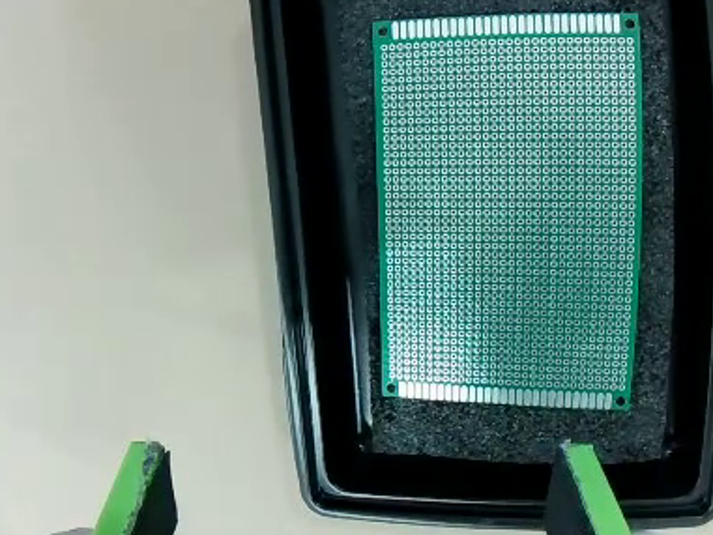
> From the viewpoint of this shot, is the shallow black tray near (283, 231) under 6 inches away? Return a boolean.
false
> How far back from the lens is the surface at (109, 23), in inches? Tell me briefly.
About 9.2 inches from the camera.
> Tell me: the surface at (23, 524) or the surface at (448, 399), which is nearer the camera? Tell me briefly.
The surface at (448, 399), it seems.
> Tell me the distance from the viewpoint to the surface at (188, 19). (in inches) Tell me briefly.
The surface at (188, 19) sits about 8.9 inches away.
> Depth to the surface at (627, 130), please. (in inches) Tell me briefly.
Somewhere near 7.3 inches.
